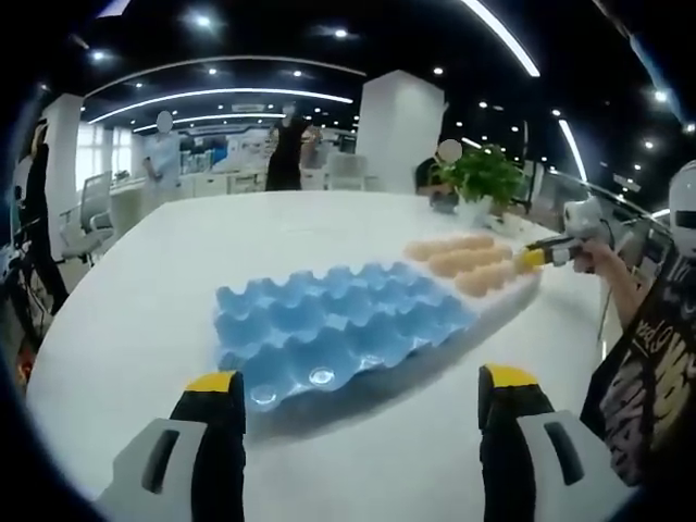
The camera is separated from the eggs near [468, 261] by 30.6 centimeters.
The camera is separated from the egg tray near [337, 326] by 17.0 centimeters.
The camera is separated from the potted plant near [484, 174] by 69.2 centimeters.
The camera is separated from the table near [163, 261] by 29.6 centimeters.
The camera is separated from the spot at pixel [414, 102] by 282.1 centimeters.
The camera is separated from the spot at pixel [360, 160] by 294.9 centimeters.
